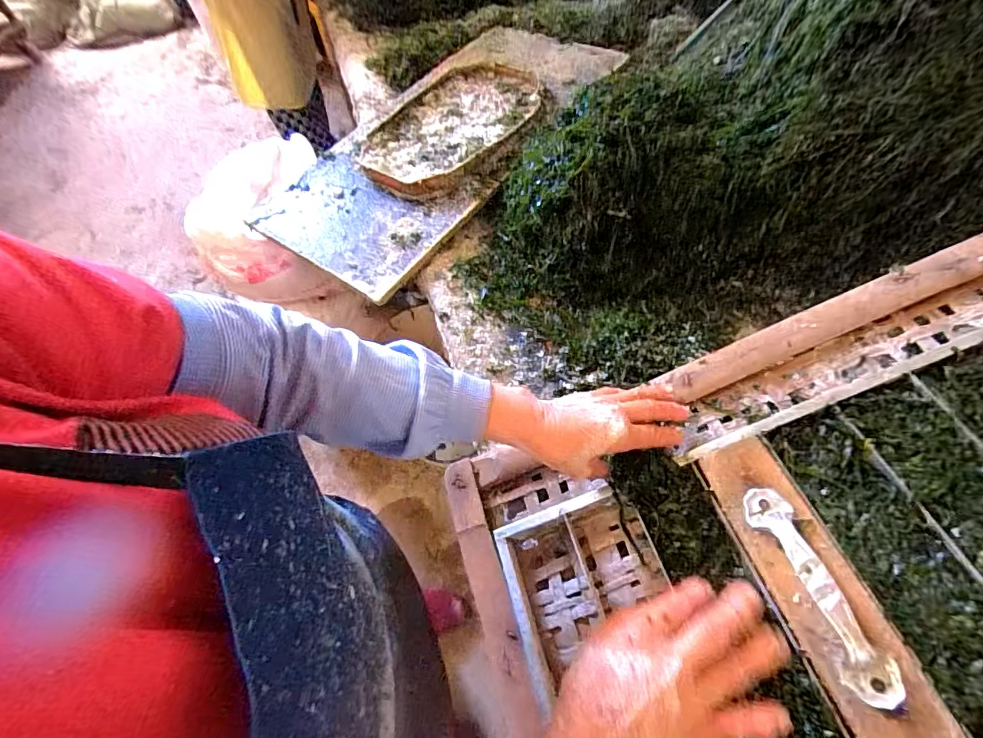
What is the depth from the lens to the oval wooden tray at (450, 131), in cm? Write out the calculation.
Edge pixels: (375, 182), (532, 74)
Real size across the view ≈ 34.7 cm
Apparent size = √((532 - 375)² + (182 - 74)²) = 191 px
Focal length ≈ 450 px
Distance = focal length × real size / apparent size = 450 × 34.7 / 191 = 81.8 cm
